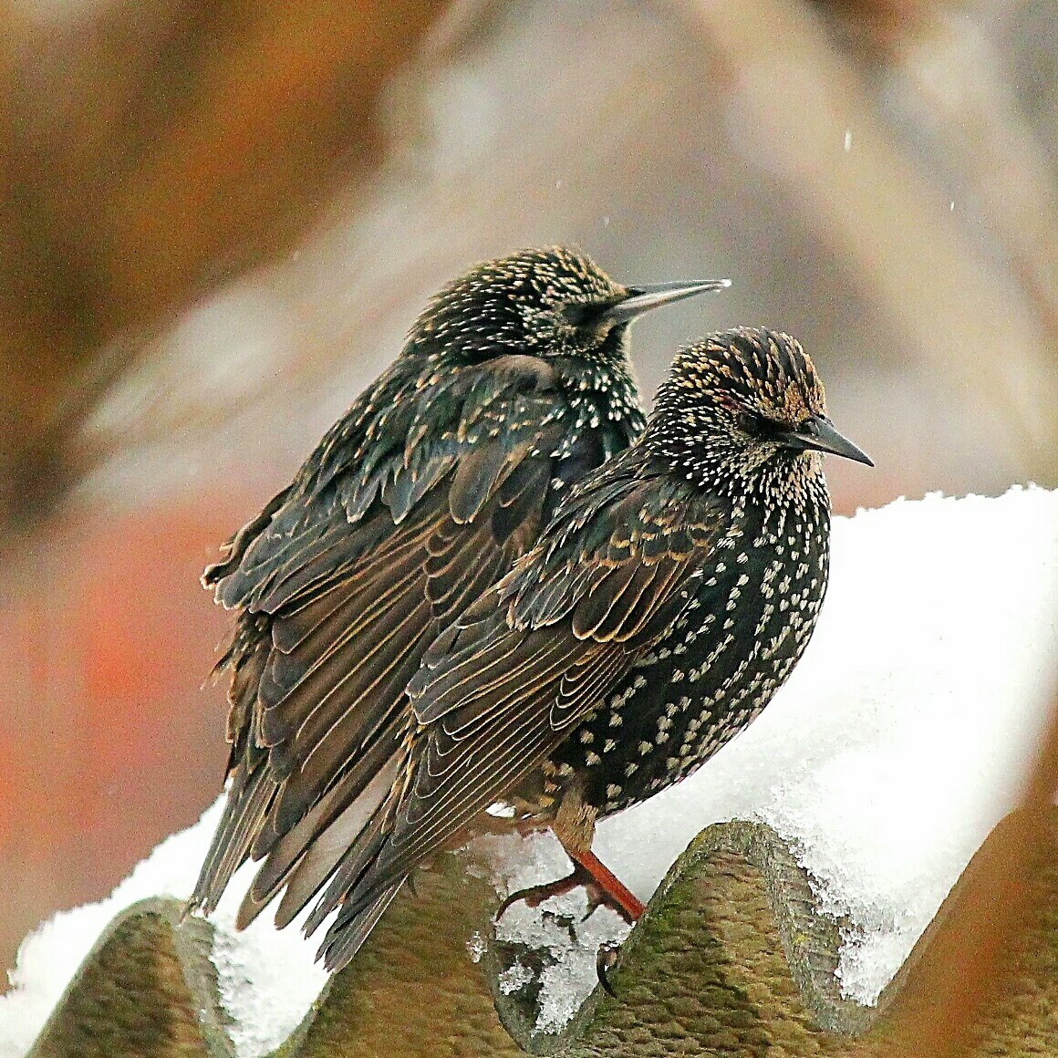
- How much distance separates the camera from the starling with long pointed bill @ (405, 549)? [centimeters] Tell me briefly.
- 49.2 centimeters, roughly.
